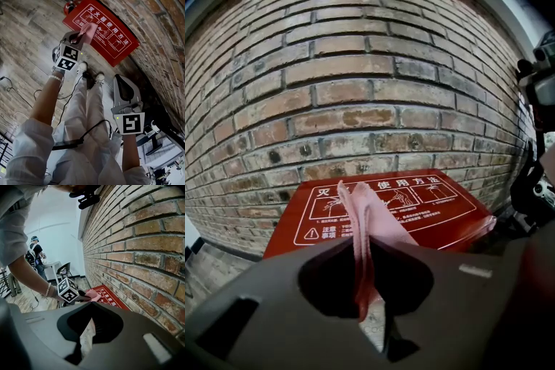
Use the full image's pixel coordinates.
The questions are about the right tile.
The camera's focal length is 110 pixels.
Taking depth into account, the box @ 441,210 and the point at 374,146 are 7 inches apart.
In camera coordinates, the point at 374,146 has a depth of 10 inches.
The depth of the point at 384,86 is 7 inches.
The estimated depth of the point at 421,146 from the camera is 11 inches.
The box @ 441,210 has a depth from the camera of 6 inches.
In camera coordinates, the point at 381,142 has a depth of 10 inches.
